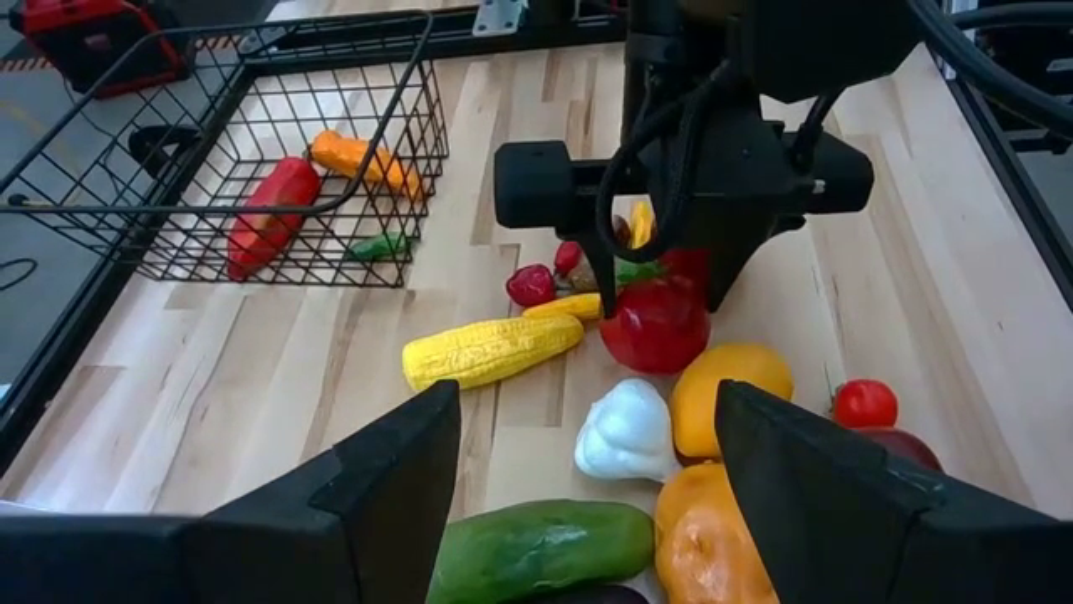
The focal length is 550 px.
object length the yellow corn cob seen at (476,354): 4.7 inches
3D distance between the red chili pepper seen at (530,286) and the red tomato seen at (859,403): 8.5 inches
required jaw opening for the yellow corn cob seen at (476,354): 1.5 inches
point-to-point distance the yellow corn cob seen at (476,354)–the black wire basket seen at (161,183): 16.1 inches
